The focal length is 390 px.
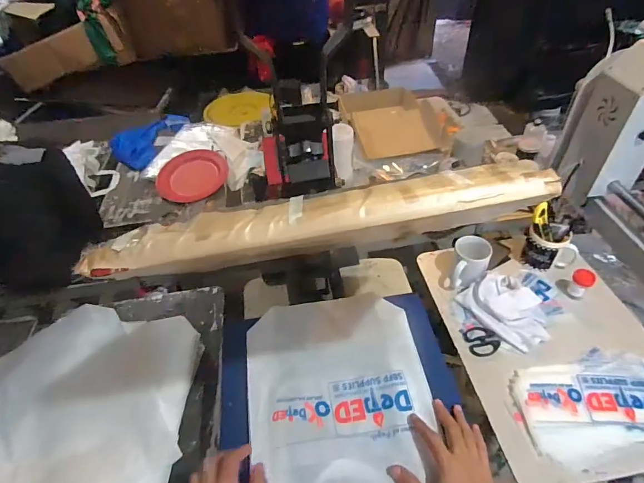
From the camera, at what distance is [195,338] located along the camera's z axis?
0.809 m

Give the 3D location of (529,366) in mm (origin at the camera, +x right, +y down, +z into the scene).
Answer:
(413, 249, 779)

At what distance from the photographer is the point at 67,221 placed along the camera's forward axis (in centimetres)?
101.8

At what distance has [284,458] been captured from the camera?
1.863ft

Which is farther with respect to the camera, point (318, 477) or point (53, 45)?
point (53, 45)

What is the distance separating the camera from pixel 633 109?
988 mm

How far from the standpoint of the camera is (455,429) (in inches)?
22.56

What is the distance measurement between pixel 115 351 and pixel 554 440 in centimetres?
85.3

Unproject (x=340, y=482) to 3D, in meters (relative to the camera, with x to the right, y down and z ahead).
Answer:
(0.026, 0.340, 0.553)

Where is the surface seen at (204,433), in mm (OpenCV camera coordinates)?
(-219, 358, 731)

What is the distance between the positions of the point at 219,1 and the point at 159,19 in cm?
34.5

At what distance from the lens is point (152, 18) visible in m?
2.134

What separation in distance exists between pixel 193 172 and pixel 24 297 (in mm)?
571

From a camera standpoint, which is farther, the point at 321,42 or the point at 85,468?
the point at 321,42

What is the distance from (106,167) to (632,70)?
1.625 meters

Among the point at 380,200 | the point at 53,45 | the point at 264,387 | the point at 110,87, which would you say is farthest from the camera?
the point at 110,87

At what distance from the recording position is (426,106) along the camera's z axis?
4.350 feet

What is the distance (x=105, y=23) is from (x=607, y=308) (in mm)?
2310

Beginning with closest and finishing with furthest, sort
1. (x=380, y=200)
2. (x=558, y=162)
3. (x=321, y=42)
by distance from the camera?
1. (x=380, y=200)
2. (x=558, y=162)
3. (x=321, y=42)

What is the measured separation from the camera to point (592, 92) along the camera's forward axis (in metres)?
1.097

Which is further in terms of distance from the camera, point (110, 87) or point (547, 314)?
point (110, 87)

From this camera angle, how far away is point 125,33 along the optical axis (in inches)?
81.92

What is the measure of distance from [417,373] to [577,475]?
1.073ft
